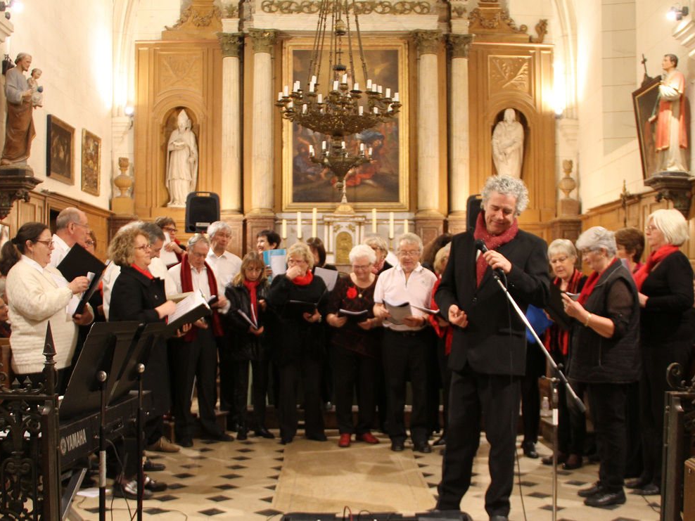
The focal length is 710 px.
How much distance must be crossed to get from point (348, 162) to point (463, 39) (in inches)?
171

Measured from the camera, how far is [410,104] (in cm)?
1186

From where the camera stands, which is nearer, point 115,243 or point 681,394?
point 681,394

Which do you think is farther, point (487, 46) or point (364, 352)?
point (487, 46)

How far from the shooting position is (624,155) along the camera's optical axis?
10047mm

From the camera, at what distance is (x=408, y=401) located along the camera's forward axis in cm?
606

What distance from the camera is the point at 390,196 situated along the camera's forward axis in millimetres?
11855

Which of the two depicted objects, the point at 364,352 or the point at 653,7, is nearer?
the point at 364,352

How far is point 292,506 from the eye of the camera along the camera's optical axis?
12.5 ft

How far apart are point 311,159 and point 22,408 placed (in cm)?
703

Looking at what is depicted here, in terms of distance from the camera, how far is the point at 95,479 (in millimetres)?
4236

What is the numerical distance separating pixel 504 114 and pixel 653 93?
164 inches

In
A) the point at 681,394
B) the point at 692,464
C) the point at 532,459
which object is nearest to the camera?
the point at 692,464

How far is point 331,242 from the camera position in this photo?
11.4 metres

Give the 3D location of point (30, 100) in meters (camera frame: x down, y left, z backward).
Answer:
(-1.81, 3.58, -8.01)

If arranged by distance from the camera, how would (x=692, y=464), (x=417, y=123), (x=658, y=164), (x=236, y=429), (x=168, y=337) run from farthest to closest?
(x=417, y=123)
(x=658, y=164)
(x=236, y=429)
(x=168, y=337)
(x=692, y=464)

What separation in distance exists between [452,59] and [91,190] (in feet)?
20.4

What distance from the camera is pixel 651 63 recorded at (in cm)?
895

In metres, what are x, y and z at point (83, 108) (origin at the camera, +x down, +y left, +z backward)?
(-2.31, 4.01, -10.75)

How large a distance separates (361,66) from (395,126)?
1.15m

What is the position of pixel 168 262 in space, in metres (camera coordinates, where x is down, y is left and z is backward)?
(0.02, 1.56, -6.15)

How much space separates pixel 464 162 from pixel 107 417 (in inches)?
374

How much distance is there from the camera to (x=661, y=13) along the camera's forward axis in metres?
8.50
